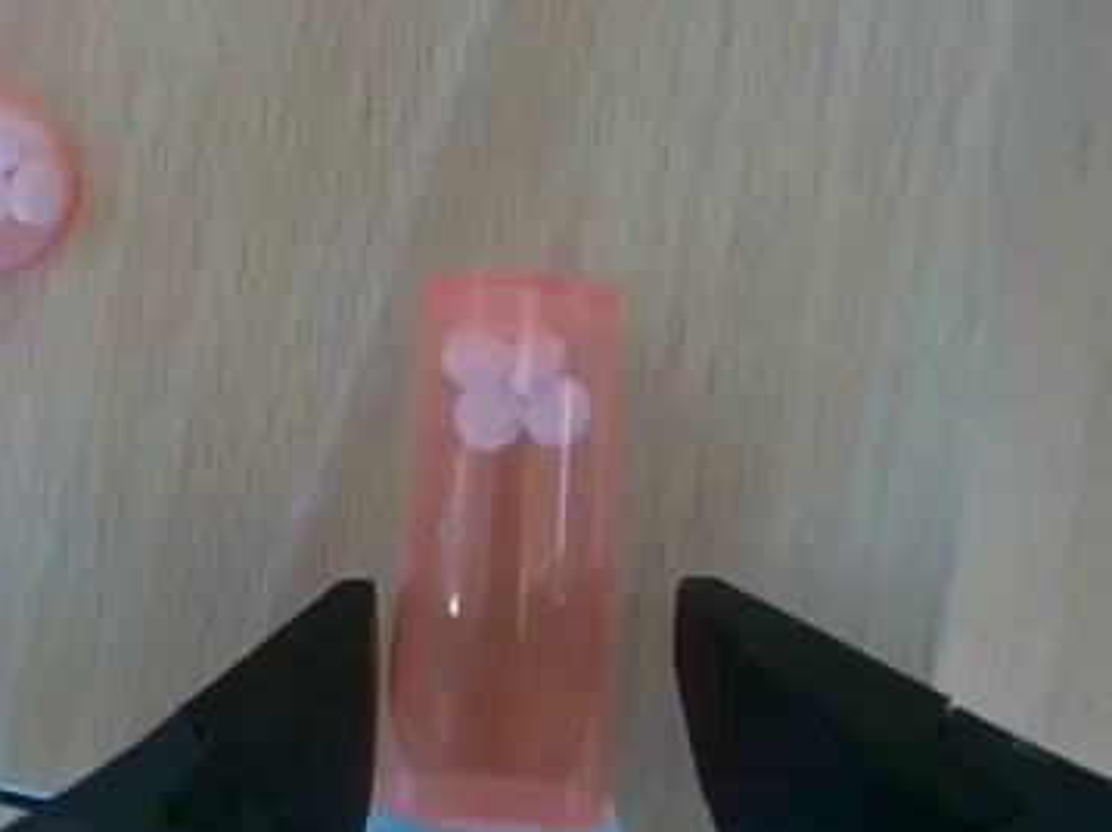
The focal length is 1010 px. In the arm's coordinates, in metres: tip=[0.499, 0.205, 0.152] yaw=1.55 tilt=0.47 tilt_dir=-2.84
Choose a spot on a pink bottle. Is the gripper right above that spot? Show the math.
Pink bottle: pixel (504, 547)
Where the gripper would land: (533, 624)
Gap right in the picture ≈ -0.003 m
Gap up in the picture ≈ 0.008 m
Picture right, in the arm's axes = (cos(yaw), sin(yaw)) = (cos(1.55), sin(1.55)) = (0.021, 1.000)
Picture up, in the arm's axes = (-sin(yaw), cos(yaw)) = (-1.000, 0.021)
Move = gap right × picture right + gap up × picture up = -0.003 × (0.021, 1.000) + 0.008 × (-1.000, 0.021) = (-0.008, -0.003) m
New position = tip + move = (0.499, 0.205) + (-0.008, -0.003) = (0.491, 0.202) m
Distance to move = √((-0.008)² + (-0.003)²) = 0.009 m
Lined up (within 0.02 m)? 0.009 < 0.02, so yes
